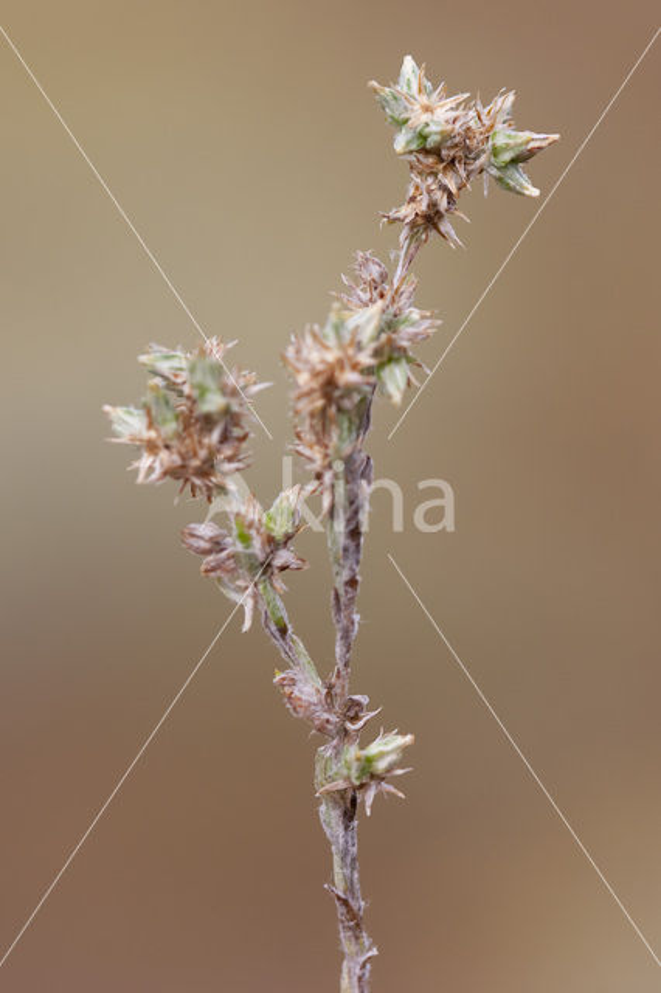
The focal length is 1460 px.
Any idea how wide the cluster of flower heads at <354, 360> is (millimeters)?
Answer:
6 millimeters.
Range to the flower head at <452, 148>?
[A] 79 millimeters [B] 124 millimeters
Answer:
[A]
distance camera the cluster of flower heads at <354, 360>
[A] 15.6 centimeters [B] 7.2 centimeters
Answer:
[B]
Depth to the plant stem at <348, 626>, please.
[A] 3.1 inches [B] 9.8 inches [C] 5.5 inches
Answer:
[A]
